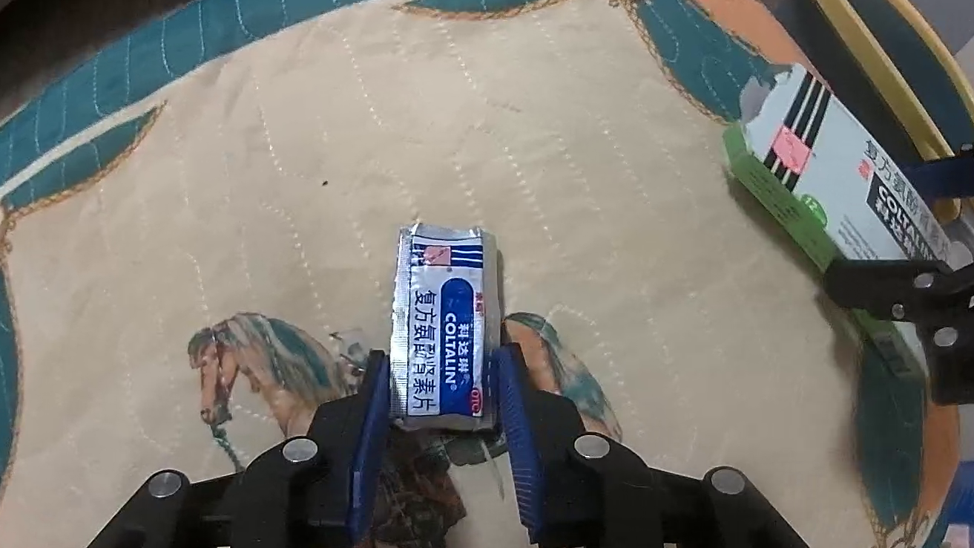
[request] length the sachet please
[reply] 53 mm
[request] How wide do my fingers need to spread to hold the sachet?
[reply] 29 mm
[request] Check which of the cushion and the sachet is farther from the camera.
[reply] the cushion
